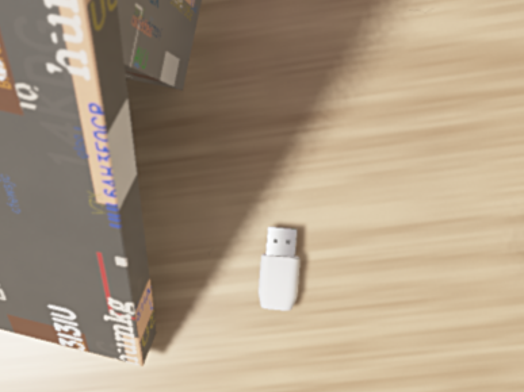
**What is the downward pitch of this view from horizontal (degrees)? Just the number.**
82

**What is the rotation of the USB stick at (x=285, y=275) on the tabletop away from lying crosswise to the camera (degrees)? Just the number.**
86

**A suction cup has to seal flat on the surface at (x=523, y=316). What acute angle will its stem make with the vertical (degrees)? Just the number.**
0

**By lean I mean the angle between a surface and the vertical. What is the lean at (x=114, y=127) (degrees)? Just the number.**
0

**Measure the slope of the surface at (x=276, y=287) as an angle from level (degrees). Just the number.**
0

